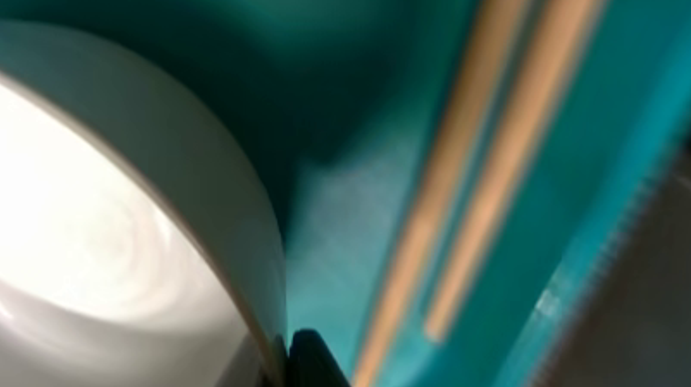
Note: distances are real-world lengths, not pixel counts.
A straight line from the spot at x=512, y=250 to the spot at x=185, y=301 would be 7.4 centimeters long.
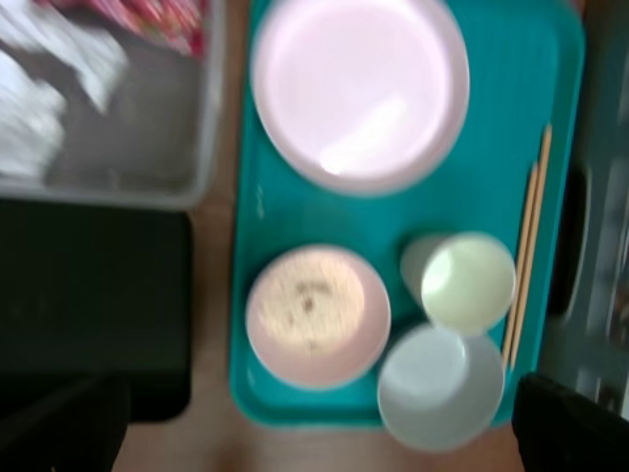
A straight line from the spot at x=257, y=403 to the spot at x=174, y=119 would be 26.8 centimeters long.
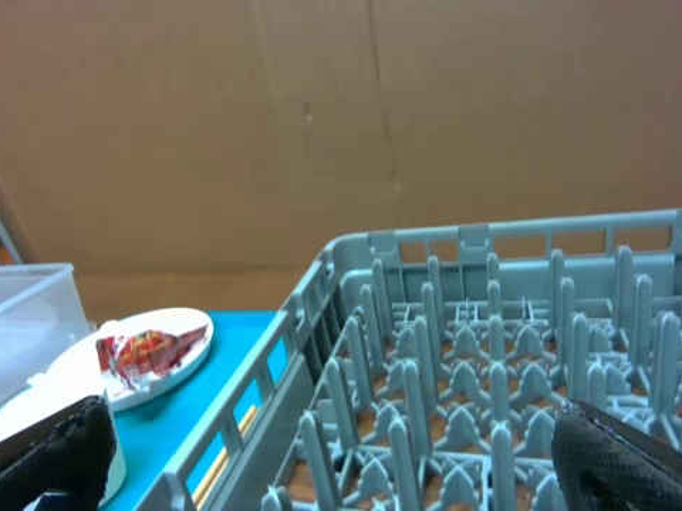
A straight line from the spot at x=570, y=101 to the spot at x=465, y=47 would be 13.0 centimeters long.
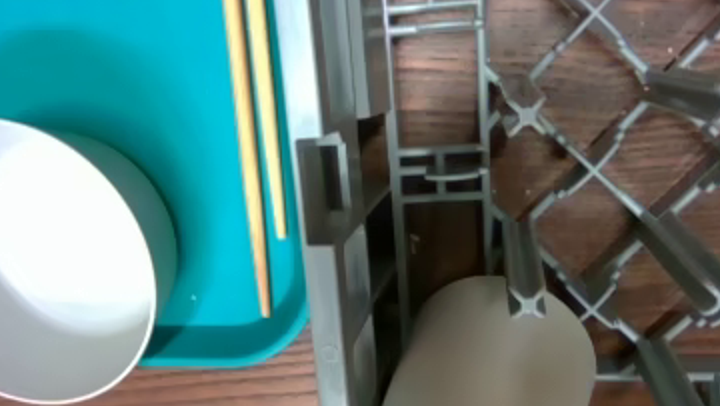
A straight line from the spot at x=635, y=171 to the spot at x=575, y=7 would be 6.8 centimeters long.
